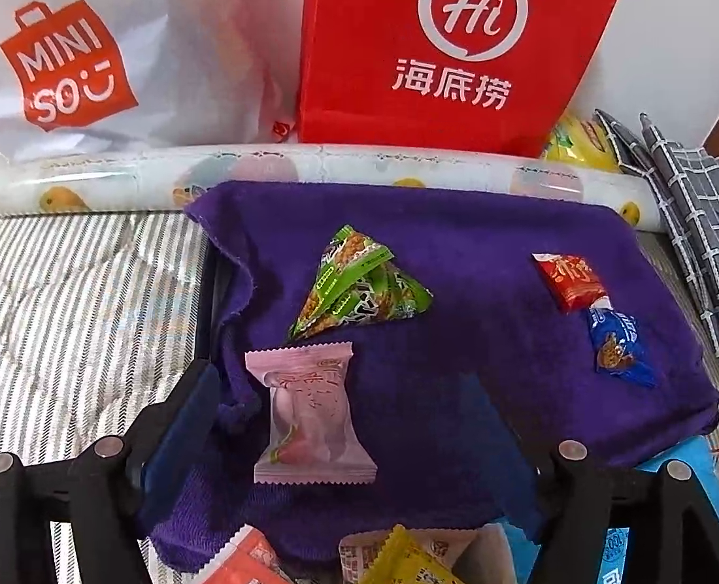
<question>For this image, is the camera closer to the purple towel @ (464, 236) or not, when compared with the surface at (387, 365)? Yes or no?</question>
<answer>no</answer>
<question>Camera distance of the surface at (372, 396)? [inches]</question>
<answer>It's about 8.1 in away.</answer>
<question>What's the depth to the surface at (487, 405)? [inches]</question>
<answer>3.6 in from the camera.</answer>
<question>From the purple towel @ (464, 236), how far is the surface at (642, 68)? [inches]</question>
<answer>It's about 15.3 in.</answer>
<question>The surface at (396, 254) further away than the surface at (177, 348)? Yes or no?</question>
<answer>yes</answer>
